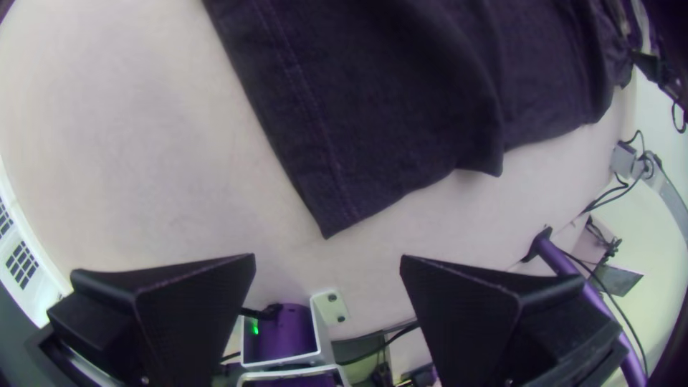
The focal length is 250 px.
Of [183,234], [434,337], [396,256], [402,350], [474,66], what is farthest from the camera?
[402,350]

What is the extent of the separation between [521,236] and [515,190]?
9.1 cm

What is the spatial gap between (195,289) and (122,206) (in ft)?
0.429

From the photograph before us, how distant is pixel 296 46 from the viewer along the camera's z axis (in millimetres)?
108

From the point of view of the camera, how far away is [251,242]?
16.6 centimetres

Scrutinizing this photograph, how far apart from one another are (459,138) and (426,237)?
0.086 m

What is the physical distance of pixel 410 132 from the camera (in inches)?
5.62

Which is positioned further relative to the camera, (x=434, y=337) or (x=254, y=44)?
(x=254, y=44)

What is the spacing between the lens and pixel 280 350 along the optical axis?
6.58 inches

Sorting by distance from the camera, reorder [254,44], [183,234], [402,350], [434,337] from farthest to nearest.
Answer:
[402,350]
[183,234]
[254,44]
[434,337]

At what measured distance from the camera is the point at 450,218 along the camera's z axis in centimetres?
18.8

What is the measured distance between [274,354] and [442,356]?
14.3 cm

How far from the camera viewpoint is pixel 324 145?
138 mm

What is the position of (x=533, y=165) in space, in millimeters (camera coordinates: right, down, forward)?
(206, -32, 181)

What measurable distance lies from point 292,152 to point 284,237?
6.2cm

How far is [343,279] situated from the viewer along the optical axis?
0.657ft

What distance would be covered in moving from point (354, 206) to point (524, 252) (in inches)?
11.27

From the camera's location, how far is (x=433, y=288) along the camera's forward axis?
0.080m

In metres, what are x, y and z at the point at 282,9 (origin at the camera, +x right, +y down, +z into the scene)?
(-0.022, -0.094, 0.096)

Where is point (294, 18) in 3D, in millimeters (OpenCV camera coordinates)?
(-16, -90, 100)

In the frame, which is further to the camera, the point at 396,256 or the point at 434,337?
the point at 396,256

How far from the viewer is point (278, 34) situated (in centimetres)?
10.3

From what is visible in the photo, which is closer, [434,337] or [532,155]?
[434,337]
